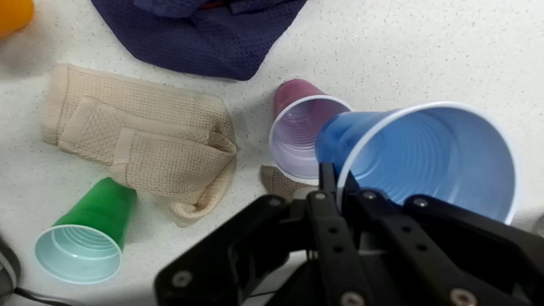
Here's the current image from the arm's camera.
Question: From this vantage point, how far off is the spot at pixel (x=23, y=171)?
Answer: 16.8 inches

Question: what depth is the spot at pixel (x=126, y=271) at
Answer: 21.0 inches

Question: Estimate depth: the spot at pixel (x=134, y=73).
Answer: 14.8 inches

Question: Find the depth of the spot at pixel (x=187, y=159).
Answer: 15.0 inches

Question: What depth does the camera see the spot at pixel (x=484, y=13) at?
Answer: 14.7 inches

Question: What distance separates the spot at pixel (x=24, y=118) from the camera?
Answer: 15.4 inches

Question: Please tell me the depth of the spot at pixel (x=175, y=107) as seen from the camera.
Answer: 15.4 inches

